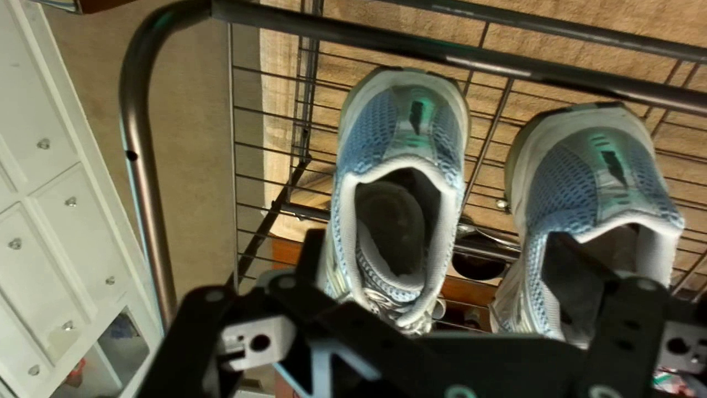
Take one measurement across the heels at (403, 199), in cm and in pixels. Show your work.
Actual size ≈ 6.8 cm
Opposite edges: (333, 190), (460, 208)
Apparent size = √((460 − 333)² + (208 − 190)²) = 128 px
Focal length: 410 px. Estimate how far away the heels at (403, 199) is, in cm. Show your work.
Depth = focal length × actual size / apparent size = 410 × 6.8 / 128 = 21.8 cm
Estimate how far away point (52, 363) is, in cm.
158.9
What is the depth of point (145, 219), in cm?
24.1
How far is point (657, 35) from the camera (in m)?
0.490
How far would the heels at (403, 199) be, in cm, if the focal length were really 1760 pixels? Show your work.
Depth = focal length × actual size / apparent size = 1760 × 6.8 / 128 = 93.5 cm
